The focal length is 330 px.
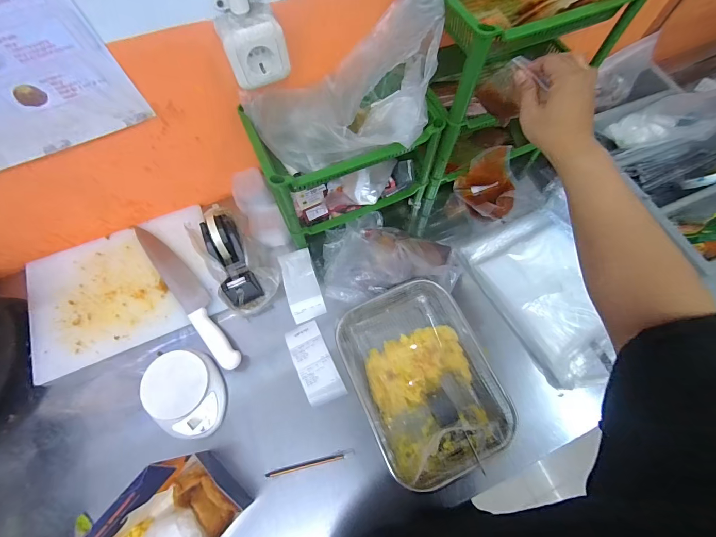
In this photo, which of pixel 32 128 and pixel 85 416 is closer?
pixel 32 128

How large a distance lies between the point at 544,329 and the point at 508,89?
15.59 inches

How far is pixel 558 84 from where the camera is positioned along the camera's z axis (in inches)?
15.03

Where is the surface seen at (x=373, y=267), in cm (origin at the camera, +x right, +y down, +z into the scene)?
(2.8, -0.2, 60.0)

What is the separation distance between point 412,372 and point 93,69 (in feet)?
2.039

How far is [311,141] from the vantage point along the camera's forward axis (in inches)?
20.35

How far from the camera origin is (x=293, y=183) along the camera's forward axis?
1.623ft

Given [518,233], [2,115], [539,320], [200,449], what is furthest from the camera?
[518,233]

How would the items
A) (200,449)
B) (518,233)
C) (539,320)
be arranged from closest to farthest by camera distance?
(200,449), (539,320), (518,233)

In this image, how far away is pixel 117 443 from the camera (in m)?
0.548

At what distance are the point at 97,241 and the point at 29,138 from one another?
0.258m

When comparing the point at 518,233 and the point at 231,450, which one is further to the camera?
the point at 518,233

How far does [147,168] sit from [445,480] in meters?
0.703

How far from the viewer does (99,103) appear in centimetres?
46.6

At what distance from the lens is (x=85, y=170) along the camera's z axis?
0.551m

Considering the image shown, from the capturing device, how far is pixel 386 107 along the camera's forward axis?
468 mm

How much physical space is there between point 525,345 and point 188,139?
0.698m

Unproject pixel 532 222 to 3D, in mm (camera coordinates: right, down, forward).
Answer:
(357, -95, 676)

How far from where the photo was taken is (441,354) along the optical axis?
554 millimetres

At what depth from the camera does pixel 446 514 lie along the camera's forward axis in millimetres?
504

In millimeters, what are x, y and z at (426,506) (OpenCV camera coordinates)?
(108, 373, 518)

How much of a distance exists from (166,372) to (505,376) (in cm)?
58.9
